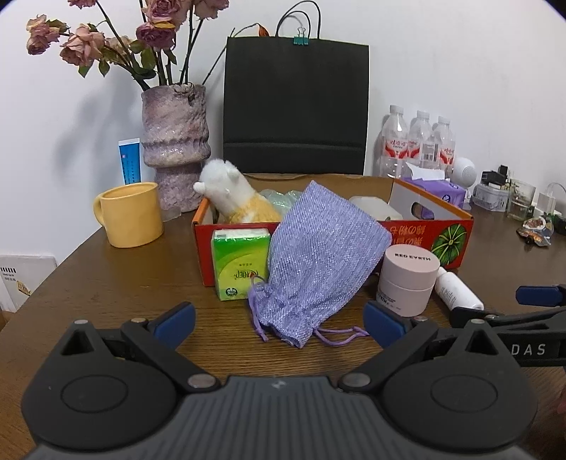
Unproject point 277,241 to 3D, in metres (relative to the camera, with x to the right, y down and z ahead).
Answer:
(-0.003, 0.002, 0.222)

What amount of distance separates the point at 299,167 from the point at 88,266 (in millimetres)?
374

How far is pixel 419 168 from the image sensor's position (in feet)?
1.670

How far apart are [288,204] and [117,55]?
0.388 m

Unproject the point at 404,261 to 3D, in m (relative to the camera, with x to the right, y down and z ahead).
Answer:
(0.111, 0.020, 0.218)

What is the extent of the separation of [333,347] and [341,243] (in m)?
0.088

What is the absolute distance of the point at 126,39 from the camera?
321 millimetres

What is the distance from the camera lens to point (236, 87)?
393 millimetres

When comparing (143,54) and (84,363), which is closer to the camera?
(84,363)

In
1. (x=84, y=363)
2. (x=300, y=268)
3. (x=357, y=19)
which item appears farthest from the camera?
(x=357, y=19)

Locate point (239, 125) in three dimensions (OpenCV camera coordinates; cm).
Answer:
(-6.9, -19.3, 41.9)

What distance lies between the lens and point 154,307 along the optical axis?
0.232 metres

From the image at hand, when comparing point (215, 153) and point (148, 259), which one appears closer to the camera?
point (148, 259)

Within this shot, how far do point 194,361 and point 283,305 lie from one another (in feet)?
0.275

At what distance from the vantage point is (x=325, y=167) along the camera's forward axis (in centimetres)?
45.6

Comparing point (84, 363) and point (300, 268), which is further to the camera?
point (300, 268)

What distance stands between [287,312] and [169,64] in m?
0.425

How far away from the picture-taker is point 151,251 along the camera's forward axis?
338 mm

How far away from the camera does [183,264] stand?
12.17 inches

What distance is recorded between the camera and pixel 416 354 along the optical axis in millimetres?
72

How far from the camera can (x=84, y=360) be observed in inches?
2.16

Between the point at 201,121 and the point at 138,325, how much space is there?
440 millimetres

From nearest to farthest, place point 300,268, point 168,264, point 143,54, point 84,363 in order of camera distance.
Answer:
point 84,363 < point 300,268 < point 168,264 < point 143,54
